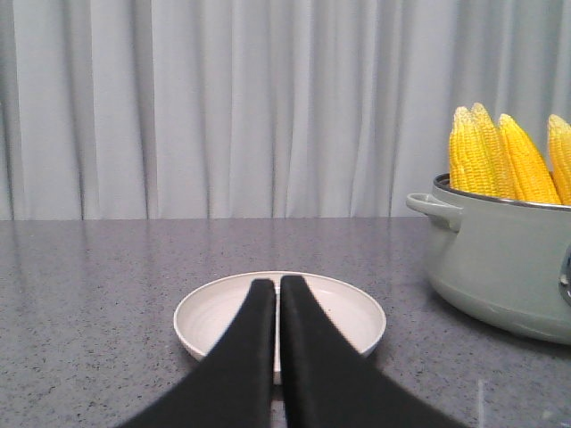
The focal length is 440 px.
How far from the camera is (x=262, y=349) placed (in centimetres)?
8.1

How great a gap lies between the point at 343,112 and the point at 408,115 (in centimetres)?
12.7

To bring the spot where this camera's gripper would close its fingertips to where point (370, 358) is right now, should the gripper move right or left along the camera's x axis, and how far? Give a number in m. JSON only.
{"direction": "right", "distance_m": 0.084}

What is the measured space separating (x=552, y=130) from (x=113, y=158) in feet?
2.345

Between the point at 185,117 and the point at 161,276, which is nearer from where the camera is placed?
the point at 161,276

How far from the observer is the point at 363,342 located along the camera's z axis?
0.393 metres

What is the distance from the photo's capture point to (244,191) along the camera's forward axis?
88.2 cm

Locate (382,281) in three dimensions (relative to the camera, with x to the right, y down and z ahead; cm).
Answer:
(13.8, 11.0, 57.1)

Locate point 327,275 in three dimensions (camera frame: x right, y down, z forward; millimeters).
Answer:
(70, 105, 588)

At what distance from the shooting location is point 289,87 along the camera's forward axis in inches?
33.61

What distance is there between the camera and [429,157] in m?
0.885

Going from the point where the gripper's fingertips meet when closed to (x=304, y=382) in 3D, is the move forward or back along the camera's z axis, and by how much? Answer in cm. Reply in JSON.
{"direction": "back", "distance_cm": 5.0}

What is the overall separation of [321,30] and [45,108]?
20.98 inches

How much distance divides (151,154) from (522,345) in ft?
2.258

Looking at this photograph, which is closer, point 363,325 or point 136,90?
point 363,325

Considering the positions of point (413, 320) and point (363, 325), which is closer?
point (363, 325)

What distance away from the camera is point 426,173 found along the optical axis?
2.929 feet

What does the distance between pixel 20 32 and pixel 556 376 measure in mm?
918

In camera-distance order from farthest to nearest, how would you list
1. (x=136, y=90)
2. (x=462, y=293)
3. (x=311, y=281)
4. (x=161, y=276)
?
(x=136, y=90)
(x=161, y=276)
(x=311, y=281)
(x=462, y=293)

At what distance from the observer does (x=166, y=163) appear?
2.800ft

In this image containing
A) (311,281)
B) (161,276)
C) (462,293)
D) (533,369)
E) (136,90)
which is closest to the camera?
(533,369)

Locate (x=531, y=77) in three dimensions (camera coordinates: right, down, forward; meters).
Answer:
(0.507, -0.237, 0.881)

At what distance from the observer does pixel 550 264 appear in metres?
0.379

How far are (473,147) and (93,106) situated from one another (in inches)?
26.34

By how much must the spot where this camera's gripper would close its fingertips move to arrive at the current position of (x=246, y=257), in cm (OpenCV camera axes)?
(-4.3, 6.1, 53.8)

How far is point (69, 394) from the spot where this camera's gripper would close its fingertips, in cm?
29.9

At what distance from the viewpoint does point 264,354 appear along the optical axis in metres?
0.079
